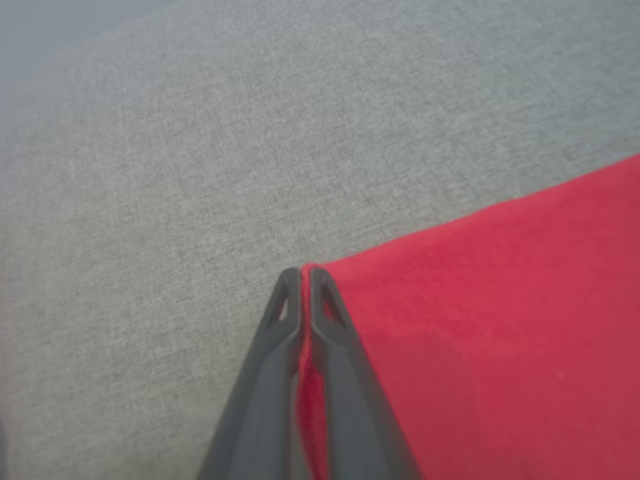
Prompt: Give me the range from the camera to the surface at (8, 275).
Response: Approximately 12.8 cm.

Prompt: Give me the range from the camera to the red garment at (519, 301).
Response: Approximately 9.5 cm.

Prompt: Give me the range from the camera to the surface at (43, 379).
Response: Approximately 11.0 cm.

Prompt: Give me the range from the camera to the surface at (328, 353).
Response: Approximately 7.3 cm.

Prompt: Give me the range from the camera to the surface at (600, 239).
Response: Approximately 9.9 cm.

